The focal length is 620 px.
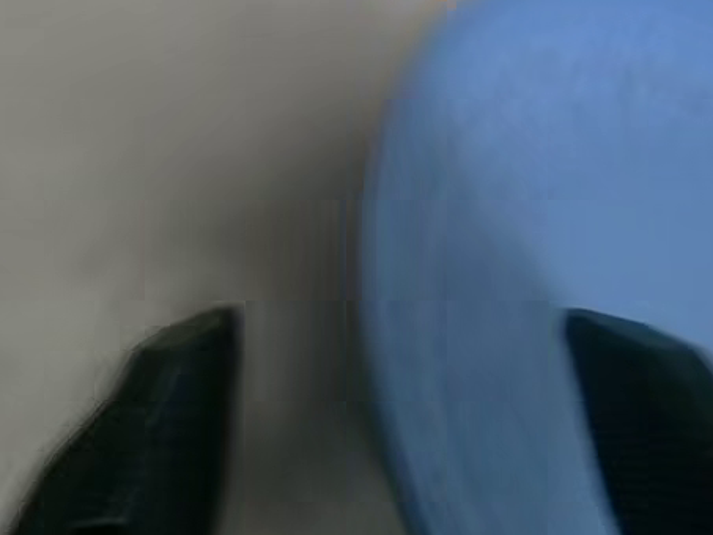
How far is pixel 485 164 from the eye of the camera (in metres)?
0.14

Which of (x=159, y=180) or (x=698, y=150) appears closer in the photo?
(x=159, y=180)

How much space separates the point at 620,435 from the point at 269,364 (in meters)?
0.05

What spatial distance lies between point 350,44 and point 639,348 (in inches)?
3.56

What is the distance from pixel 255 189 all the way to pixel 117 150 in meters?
0.03

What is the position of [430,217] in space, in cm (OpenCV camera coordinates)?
(1.4, -1.0, 12.2)

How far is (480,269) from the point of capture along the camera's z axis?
4.94 inches

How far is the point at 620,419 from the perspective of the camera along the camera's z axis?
0.277 feet

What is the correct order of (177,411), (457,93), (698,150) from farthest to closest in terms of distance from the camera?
(698,150) > (457,93) > (177,411)

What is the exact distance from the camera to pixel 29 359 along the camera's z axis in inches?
3.60

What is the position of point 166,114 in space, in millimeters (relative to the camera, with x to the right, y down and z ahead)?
(-36, -29, 117)

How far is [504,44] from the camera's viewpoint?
0.14 metres

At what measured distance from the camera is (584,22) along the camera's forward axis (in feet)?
0.51

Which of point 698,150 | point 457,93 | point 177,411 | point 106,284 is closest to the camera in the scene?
point 177,411

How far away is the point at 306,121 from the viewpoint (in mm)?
124

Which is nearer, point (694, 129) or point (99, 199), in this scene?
point (99, 199)

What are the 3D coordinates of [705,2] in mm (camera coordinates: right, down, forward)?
(98, -74, 174)

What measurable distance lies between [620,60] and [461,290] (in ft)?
0.28

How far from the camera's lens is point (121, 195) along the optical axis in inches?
4.25

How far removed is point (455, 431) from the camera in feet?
0.35

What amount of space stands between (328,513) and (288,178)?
0.06 m

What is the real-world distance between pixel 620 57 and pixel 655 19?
0.02m

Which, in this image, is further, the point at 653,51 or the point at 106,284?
the point at 653,51
